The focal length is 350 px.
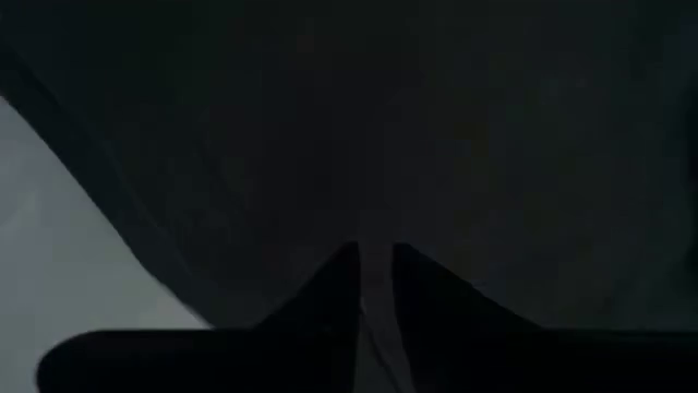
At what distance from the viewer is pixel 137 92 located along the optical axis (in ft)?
0.354

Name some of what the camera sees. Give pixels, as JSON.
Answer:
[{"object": "grey cloth", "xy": [436, 130]}]

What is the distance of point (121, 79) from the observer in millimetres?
106

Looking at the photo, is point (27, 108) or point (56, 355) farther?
point (27, 108)

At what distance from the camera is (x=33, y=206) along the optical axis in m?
0.108

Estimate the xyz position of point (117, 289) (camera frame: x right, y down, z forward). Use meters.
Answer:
(-0.081, 0.031, 0.121)

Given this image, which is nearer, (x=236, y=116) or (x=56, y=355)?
(x=56, y=355)

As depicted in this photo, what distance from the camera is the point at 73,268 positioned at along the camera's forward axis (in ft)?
0.379

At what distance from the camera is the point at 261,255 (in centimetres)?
13.2

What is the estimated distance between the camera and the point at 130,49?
10.4 cm

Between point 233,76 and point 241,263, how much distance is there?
0.066 metres

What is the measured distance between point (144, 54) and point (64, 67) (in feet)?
0.072

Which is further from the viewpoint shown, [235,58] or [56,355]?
[235,58]

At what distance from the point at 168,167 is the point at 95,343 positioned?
3.61 inches

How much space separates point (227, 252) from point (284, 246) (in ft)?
0.067

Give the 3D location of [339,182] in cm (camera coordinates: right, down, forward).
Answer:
(-0.5, -0.7, 13.3)

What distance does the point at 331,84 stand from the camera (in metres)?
0.122

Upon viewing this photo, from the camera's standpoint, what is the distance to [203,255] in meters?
0.126
